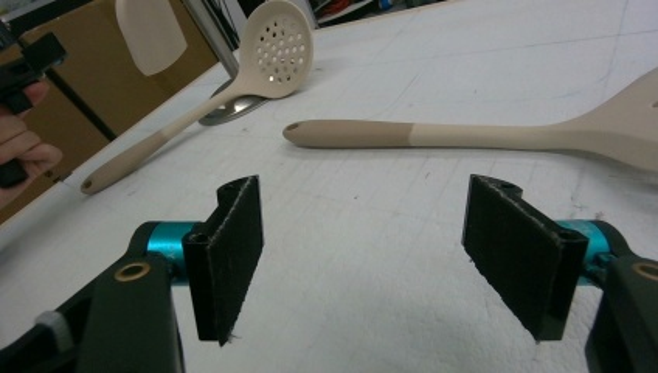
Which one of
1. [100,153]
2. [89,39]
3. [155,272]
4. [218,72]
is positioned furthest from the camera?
[89,39]

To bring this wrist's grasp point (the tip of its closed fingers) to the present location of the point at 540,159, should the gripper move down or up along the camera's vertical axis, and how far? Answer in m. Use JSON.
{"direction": "up", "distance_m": 0.020}

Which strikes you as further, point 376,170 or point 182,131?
point 182,131

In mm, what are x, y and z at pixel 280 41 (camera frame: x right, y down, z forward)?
(-55, -162, 376)

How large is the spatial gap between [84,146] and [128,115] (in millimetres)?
256

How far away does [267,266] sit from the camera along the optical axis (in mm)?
195

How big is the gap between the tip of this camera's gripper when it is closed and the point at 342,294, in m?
0.067

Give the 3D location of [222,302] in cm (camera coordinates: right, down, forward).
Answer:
(-2.3, 2.5, 7.3)

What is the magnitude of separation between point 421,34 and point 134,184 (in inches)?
13.78

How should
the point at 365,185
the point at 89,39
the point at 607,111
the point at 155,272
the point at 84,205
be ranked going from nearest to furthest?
1. the point at 155,272
2. the point at 607,111
3. the point at 365,185
4. the point at 84,205
5. the point at 89,39

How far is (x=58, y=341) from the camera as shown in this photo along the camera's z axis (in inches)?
2.38

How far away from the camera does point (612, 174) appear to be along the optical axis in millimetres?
151

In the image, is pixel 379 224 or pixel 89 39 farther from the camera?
pixel 89 39

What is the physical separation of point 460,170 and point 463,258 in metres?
0.060

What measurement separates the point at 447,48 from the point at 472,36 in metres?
0.024

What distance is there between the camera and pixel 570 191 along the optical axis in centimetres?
15.3

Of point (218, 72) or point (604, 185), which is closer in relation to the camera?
point (604, 185)

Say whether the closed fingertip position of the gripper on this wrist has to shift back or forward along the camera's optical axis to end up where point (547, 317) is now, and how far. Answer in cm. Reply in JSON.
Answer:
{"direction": "back", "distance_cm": 4.3}

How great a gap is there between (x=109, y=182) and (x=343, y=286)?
352mm

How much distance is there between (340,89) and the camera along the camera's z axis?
1.095 ft

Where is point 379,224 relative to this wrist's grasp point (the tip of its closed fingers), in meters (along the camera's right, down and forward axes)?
(0.018, 0.015, 0.072)

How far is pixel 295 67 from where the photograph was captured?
0.369m

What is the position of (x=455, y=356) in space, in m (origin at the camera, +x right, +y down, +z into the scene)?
(0.046, 0.063, 0.123)

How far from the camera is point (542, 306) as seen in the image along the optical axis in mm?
69

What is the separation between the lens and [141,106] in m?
1.796

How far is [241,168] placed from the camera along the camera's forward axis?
11.64 inches

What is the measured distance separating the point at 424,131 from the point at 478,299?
0.352ft
